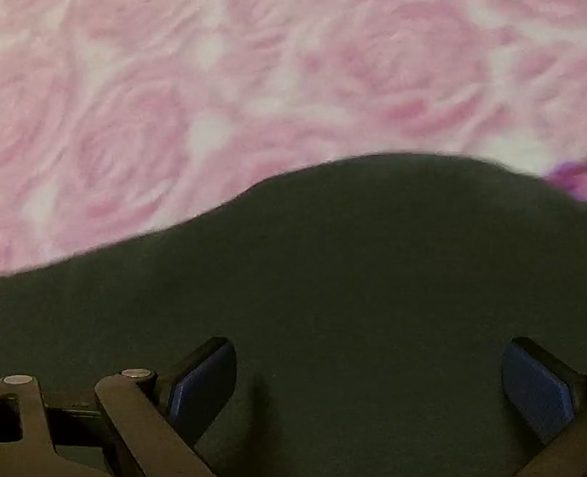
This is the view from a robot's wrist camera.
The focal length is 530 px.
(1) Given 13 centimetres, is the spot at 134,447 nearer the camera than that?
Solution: Yes.
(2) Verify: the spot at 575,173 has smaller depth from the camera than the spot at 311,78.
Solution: Yes.
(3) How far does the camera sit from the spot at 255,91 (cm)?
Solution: 27.9
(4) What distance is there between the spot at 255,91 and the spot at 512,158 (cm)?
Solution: 13.4
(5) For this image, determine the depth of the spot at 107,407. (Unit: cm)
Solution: 8.6
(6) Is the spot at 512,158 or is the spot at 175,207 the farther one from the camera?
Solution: spot at 175,207
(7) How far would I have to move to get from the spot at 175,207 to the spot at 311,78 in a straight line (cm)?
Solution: 9.4
